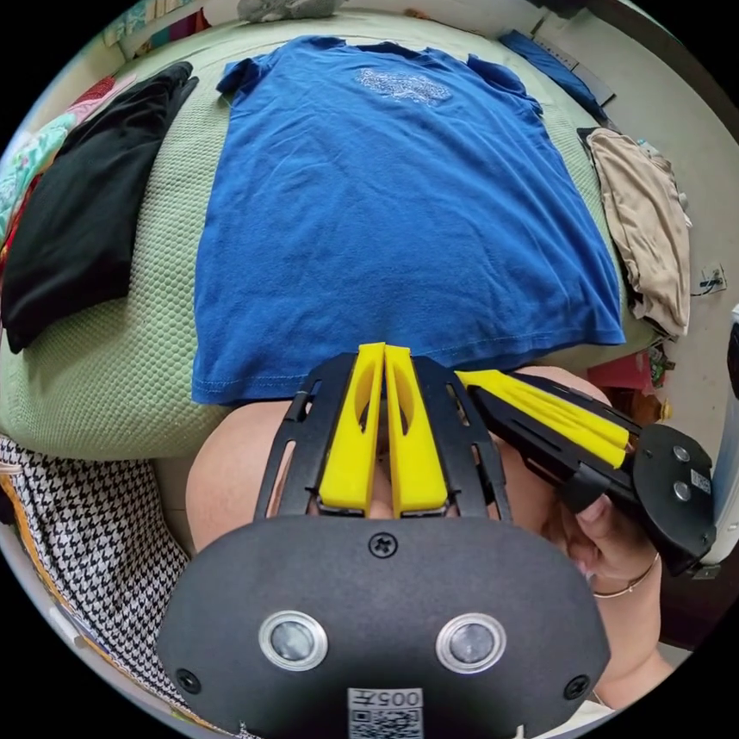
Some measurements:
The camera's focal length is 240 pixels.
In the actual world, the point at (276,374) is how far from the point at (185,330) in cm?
around 8.9 centimetres
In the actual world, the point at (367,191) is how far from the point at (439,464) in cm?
around 20.1 centimetres
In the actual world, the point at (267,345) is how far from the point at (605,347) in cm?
around 40.0 centimetres
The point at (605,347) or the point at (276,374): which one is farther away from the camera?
the point at (605,347)
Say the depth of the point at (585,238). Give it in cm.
around 18.0 centimetres
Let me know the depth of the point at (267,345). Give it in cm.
around 15.8 centimetres
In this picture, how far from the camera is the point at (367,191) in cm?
around 16.6 centimetres
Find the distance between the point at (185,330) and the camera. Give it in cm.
around 16.0 centimetres
